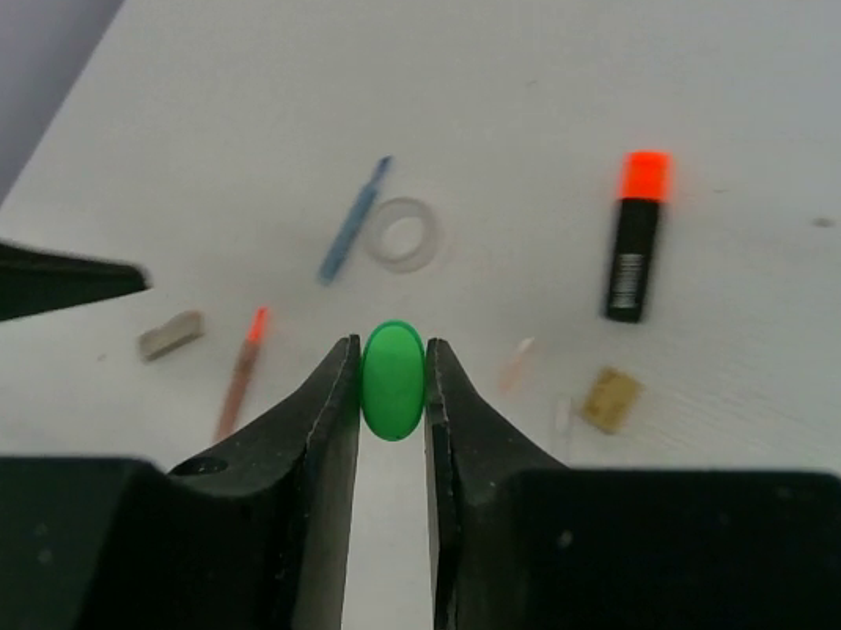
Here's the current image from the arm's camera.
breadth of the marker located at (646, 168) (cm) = 2.4
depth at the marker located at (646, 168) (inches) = 14.9
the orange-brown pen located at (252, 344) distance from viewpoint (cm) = 45.5
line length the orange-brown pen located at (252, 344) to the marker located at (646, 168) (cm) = 29.8
